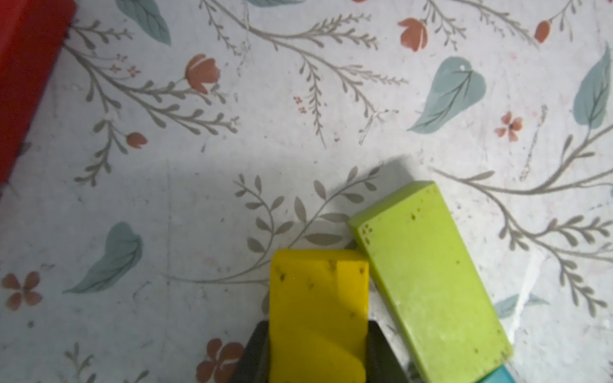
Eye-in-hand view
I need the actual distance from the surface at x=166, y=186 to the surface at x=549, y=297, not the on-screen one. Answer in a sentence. The distance of the surface at x=166, y=186 from the surface at x=549, y=297 is about 14.8 cm.
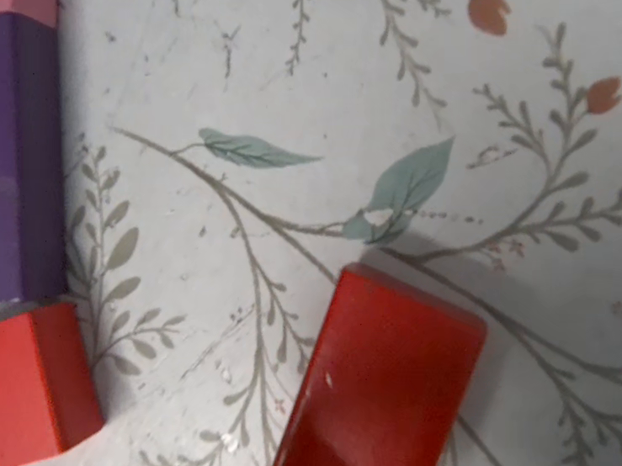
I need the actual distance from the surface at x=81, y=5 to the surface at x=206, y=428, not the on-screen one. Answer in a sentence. The distance of the surface at x=81, y=5 from the surface at x=206, y=428 is about 9.8 cm.
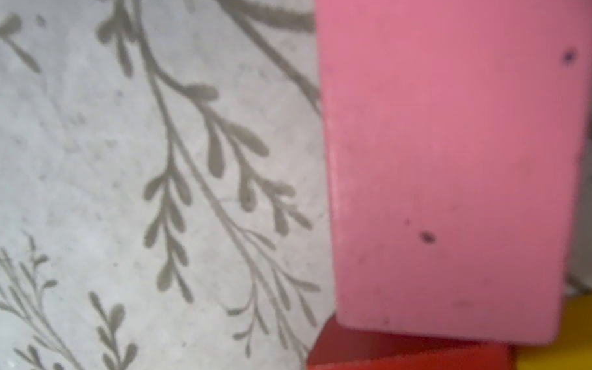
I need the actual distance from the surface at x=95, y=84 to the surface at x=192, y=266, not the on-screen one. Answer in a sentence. The distance of the surface at x=95, y=84 from the surface at x=192, y=266 is about 3.2 cm.
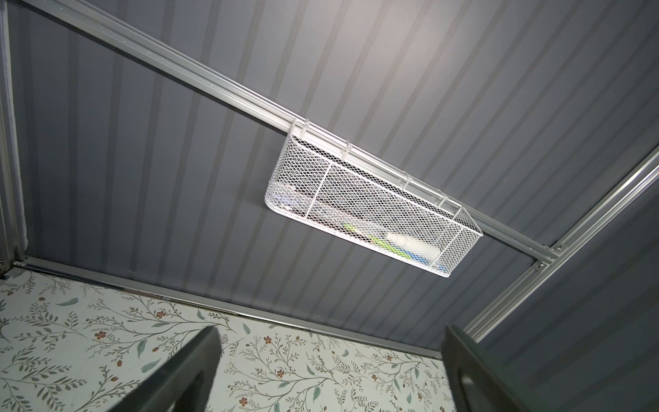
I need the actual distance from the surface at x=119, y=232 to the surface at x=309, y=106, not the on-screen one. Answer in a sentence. The distance of the surface at x=119, y=232 from the surface at x=309, y=106 is about 46.8 cm.
